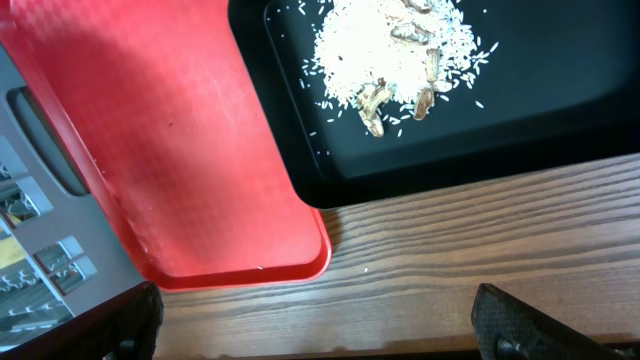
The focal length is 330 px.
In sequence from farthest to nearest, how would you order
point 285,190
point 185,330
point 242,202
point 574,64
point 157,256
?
point 185,330 > point 157,256 > point 242,202 > point 285,190 > point 574,64

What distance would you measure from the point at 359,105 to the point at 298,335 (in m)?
0.303

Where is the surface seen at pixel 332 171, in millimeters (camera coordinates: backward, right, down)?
(-306, 15, -7)

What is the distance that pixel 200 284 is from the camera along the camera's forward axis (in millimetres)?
422

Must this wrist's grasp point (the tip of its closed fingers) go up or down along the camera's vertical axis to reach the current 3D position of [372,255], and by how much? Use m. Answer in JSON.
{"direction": "down", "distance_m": 0.043}

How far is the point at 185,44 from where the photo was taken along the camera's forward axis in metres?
0.305

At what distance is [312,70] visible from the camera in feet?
0.902

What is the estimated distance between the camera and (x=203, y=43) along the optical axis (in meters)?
0.299

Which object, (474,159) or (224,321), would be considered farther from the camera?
(224,321)

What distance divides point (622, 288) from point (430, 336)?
0.563 ft

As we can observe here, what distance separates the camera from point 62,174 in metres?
0.411

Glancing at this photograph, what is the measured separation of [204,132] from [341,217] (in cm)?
16.6

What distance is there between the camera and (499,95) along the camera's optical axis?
9.36 inches

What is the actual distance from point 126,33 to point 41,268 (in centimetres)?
28.5

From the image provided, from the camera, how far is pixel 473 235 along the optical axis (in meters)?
0.288

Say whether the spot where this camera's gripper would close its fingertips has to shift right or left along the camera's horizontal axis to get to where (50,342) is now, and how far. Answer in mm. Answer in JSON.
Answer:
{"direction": "left", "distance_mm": 49}

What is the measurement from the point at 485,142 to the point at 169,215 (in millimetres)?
357

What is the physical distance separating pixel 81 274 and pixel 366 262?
1.168 feet

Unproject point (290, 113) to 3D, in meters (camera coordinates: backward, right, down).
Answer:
(-0.288, -0.023, -0.058)

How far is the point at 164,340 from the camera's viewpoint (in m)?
0.524

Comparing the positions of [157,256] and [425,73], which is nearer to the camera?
[425,73]

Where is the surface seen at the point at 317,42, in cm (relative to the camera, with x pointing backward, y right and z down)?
(-26.4, 0.1, -11.2)

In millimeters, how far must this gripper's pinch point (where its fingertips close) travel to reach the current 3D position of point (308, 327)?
341

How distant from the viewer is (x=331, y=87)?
275 millimetres

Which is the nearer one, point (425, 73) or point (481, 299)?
point (481, 299)

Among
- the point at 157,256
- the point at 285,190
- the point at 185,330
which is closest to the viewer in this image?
the point at 285,190

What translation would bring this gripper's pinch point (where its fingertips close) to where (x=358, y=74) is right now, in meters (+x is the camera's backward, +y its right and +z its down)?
(-0.167, 0.034, -0.119)
